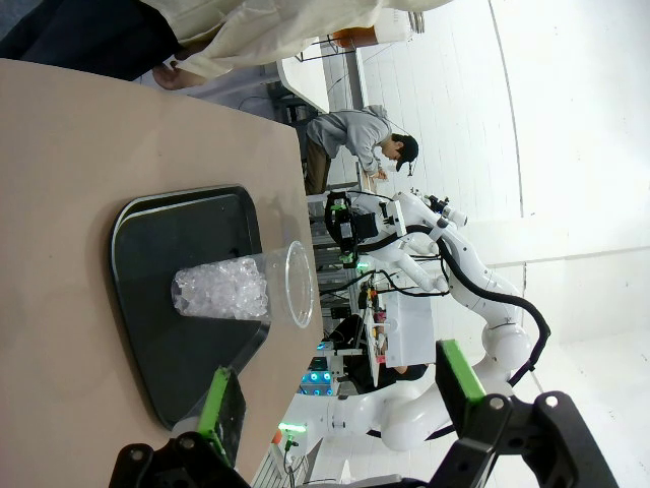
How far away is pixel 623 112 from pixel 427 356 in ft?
11.141

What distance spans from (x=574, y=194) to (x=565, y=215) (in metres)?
0.247

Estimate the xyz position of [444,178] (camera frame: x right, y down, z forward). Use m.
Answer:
(1.179, -0.925, 3.758)

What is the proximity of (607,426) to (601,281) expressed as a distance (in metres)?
1.829

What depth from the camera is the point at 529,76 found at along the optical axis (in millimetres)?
3147

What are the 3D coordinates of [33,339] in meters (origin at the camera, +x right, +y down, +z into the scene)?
(-0.233, 0.058, 0.210)

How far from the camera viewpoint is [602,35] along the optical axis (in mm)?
2660

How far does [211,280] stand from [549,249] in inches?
157.33

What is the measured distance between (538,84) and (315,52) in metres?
3.257

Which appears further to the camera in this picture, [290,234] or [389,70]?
[389,70]

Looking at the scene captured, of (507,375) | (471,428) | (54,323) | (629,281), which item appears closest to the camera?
(471,428)

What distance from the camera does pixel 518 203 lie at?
353.7 cm

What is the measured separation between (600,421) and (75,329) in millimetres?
3373

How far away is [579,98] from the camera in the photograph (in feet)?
9.828

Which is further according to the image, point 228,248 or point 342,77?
point 342,77

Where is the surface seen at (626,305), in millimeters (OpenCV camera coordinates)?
(3406, 482, 3310)

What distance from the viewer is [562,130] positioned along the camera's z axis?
10.407 feet

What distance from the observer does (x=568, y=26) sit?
2790 mm

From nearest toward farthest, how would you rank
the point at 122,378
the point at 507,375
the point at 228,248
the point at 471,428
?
the point at 471,428 → the point at 122,378 → the point at 228,248 → the point at 507,375

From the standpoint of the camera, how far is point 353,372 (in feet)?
10.056

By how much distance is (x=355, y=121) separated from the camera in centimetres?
245.5

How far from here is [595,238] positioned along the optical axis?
129.83 inches

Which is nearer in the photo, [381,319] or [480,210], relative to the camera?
[381,319]
